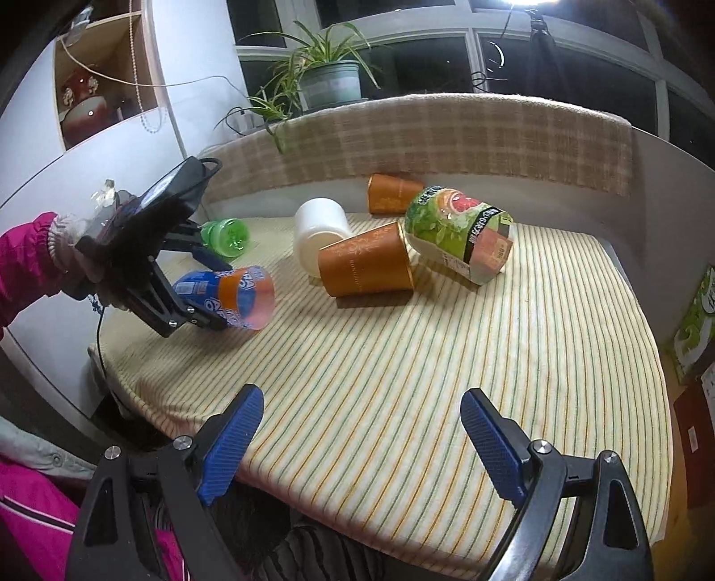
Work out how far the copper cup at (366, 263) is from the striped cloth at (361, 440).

15.0 centimetres

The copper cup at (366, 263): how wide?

5.7 centimetres

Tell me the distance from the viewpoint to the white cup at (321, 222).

28.5 centimetres

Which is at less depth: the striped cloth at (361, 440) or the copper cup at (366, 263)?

the striped cloth

